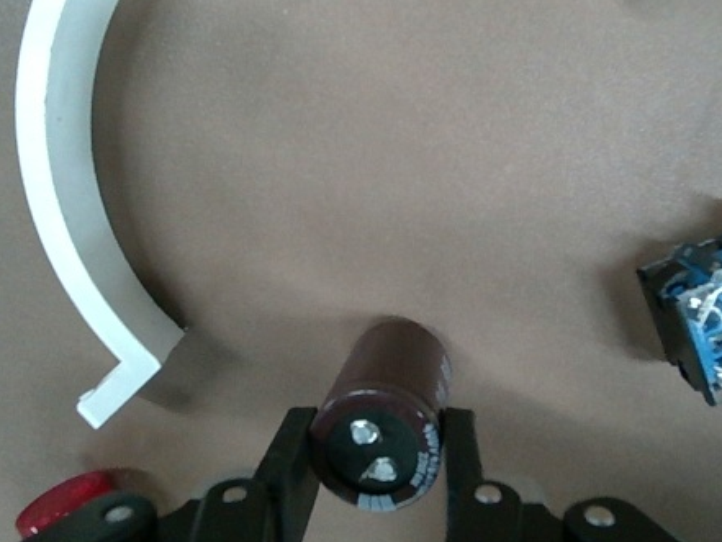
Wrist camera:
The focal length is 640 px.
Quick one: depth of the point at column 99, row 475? ~19.4 centimeters
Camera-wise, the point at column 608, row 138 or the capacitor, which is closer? The capacitor
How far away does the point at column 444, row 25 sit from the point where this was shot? ~16.5 centimeters
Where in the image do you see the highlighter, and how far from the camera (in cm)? I don't see the highlighter anywhere in the frame.
